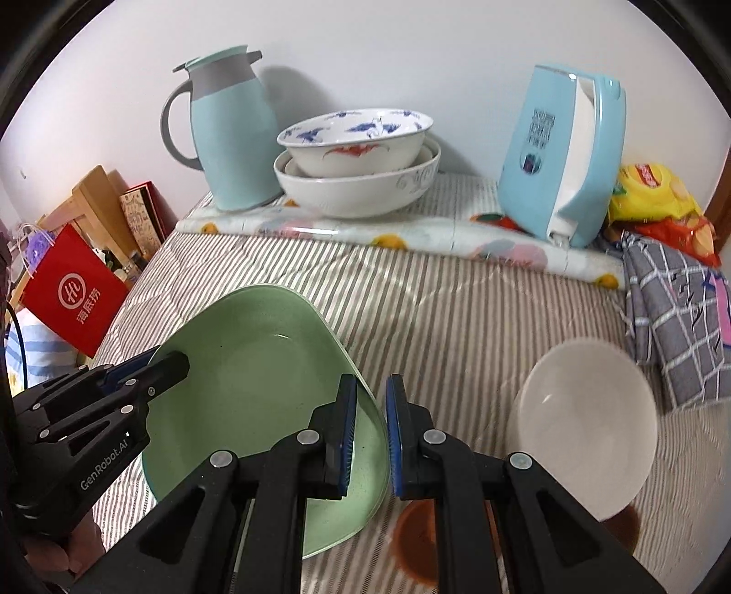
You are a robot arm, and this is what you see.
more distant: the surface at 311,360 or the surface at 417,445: the surface at 311,360
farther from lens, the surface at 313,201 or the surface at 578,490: the surface at 313,201
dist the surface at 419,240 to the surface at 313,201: 11.3 cm
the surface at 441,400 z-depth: 20.0 cm
